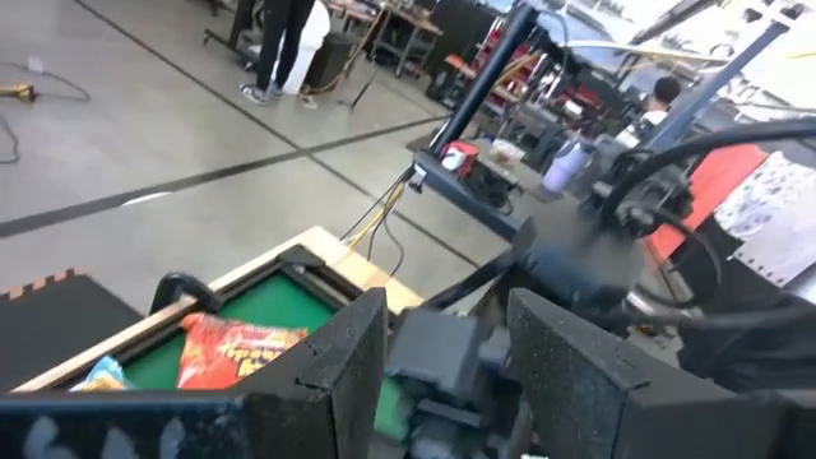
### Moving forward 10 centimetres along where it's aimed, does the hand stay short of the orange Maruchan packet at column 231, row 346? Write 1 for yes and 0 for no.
1

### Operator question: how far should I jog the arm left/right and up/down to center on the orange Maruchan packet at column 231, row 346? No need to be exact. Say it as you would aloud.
left: twenty-two centimetres, then down: twenty-three centimetres

